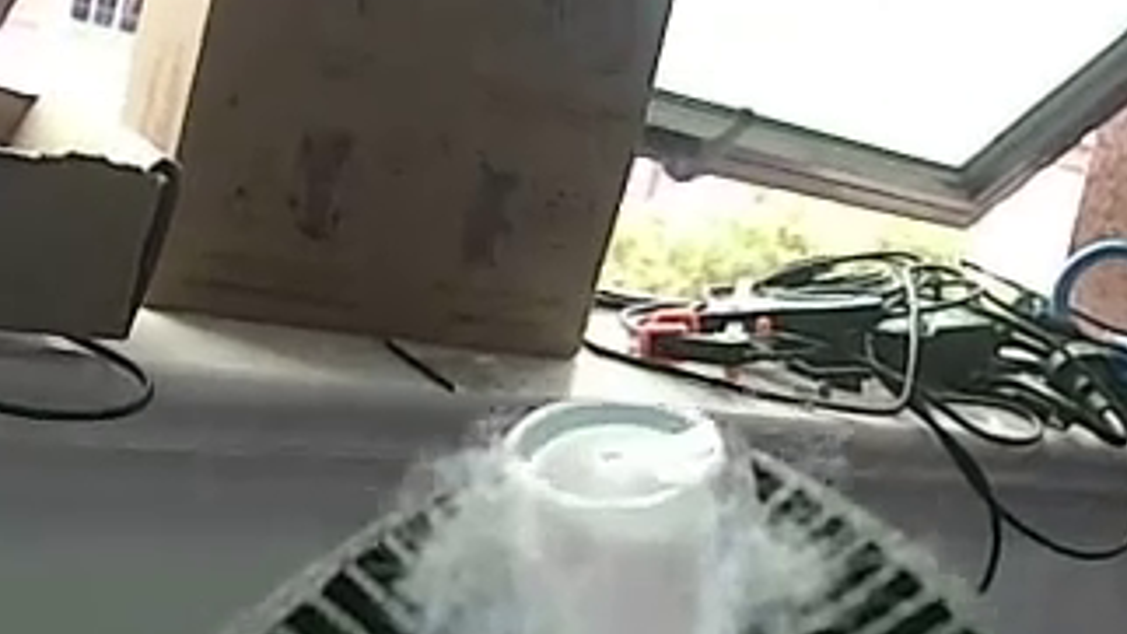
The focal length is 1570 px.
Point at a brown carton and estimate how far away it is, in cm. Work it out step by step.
Location: (414, 61)
Opposite edges: (142, 14), (643, 118)
Span in pixels = √((643 − 142)² + (118 − 14)²) = 512 px
Physical span ≈ 19.7 cm
Distance = focal length × physical span / span in pixels = 1570 × 19.7 / 512 = 60.4 cm
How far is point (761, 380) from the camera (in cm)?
72.5
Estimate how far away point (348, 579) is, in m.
0.116
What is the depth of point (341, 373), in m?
0.543
